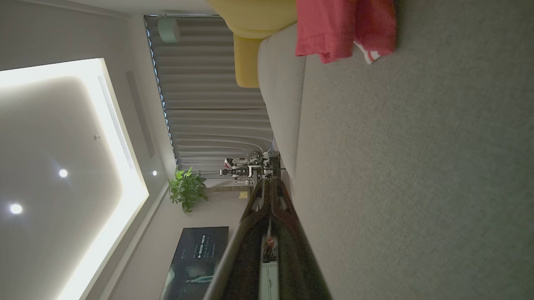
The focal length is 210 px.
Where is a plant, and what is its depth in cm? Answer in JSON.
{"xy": [186, 186], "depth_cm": 375.9}
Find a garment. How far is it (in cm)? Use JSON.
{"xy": [340, 23], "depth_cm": 14.9}
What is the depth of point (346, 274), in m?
0.255
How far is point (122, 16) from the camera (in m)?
2.953
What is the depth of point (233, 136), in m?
4.122
